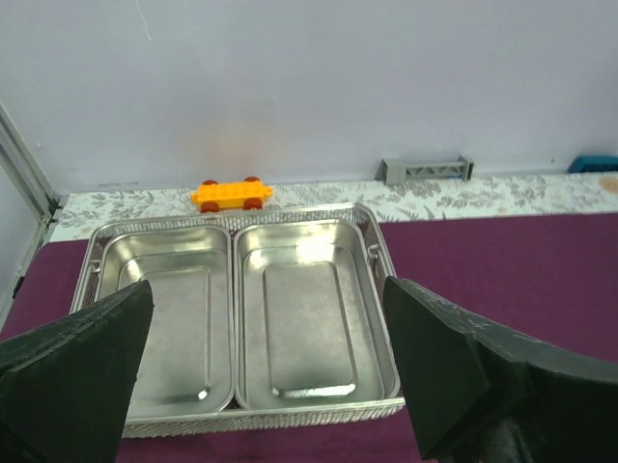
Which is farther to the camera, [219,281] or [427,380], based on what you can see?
[219,281]

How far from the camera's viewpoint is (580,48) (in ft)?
1.84

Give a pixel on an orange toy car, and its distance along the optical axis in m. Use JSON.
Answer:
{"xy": [229, 193], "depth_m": 0.601}

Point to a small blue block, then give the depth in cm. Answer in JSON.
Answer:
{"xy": [597, 163], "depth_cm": 69.4}

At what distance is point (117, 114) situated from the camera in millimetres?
550

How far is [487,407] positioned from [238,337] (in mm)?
400

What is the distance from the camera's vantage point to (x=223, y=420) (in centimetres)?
37.1

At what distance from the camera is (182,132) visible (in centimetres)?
58.5

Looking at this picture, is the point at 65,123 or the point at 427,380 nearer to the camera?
the point at 427,380

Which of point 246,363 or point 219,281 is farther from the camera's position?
point 219,281

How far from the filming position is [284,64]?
52.7 cm

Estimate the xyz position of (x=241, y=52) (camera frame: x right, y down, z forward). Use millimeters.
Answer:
(-84, -221, 509)

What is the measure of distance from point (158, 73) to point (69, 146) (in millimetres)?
187

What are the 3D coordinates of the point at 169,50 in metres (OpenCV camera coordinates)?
(-0.172, -0.222, 0.496)

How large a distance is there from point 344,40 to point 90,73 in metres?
0.32

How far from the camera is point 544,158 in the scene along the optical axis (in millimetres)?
699

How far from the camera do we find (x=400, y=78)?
562 millimetres

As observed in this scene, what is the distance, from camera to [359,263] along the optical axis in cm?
52.7

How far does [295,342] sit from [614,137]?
598 millimetres
